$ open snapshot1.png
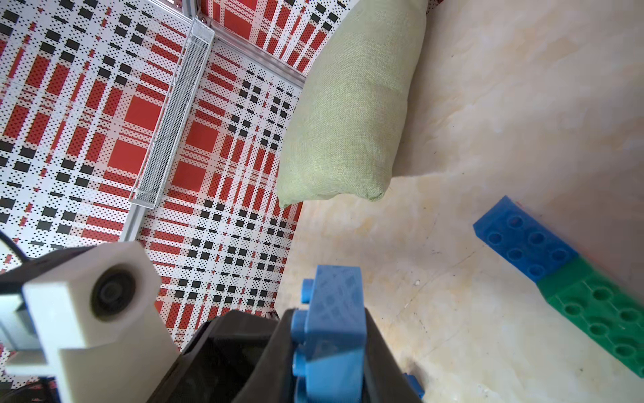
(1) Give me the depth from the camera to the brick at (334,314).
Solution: That's 7.5 centimetres.
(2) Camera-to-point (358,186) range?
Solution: Around 30.2 centimetres.
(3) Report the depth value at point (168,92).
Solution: Looks like 61.8 centimetres.
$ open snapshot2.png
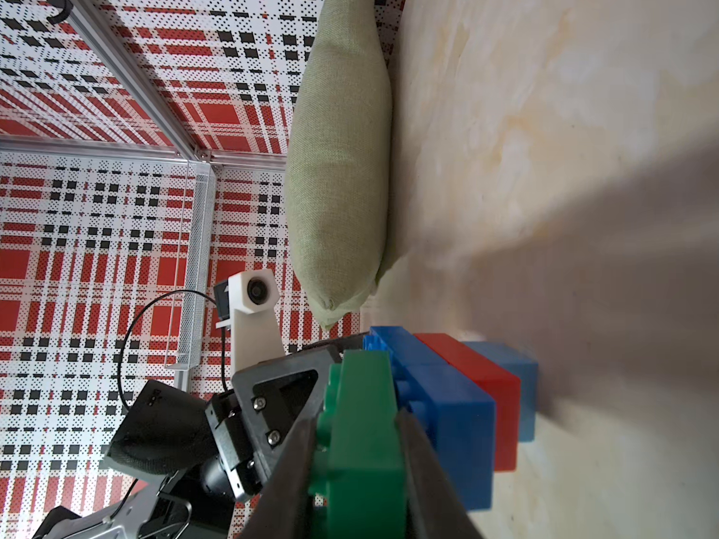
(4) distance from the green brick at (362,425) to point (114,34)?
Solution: Just about 67.5 centimetres.
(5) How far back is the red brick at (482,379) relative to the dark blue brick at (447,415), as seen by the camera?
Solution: About 2.0 centimetres further away.
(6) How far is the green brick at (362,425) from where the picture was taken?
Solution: I'd estimate 8.4 centimetres.
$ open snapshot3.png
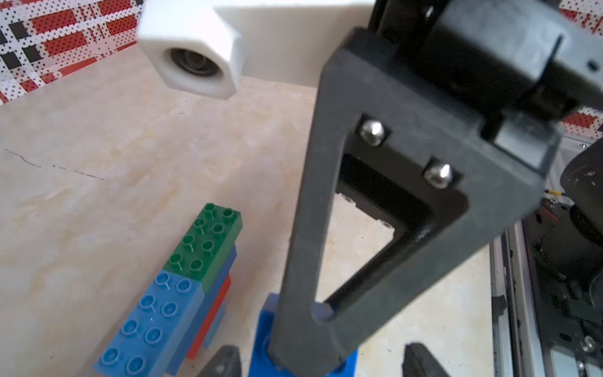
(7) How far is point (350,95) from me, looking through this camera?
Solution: Roughly 7.8 centimetres from the viewpoint.
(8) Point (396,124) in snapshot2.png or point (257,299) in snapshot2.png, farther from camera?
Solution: Point (396,124) in snapshot2.png is more distant.
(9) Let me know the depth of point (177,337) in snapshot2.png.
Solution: 78.3 centimetres, roughly.
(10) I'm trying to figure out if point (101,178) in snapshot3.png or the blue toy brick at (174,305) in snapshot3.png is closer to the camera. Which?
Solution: It's the blue toy brick at (174,305) in snapshot3.png.
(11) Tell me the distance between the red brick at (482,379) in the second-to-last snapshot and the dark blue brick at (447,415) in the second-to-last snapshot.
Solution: approx 2.7 centimetres
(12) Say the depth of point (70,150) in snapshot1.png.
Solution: The camera is 53.5 centimetres from point (70,150) in snapshot1.png.
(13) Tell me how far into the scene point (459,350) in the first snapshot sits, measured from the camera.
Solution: It's 23.4 centimetres away.
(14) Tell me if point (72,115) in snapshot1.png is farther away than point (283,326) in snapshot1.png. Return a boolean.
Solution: true
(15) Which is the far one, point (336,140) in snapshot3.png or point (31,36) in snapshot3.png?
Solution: Point (31,36) in snapshot3.png, I'd say.
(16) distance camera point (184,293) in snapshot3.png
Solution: It's about 20.9 centimetres away.
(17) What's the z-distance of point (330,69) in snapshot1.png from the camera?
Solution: Roughly 37.7 centimetres.
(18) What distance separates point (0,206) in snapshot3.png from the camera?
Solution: About 35.0 centimetres from the camera.
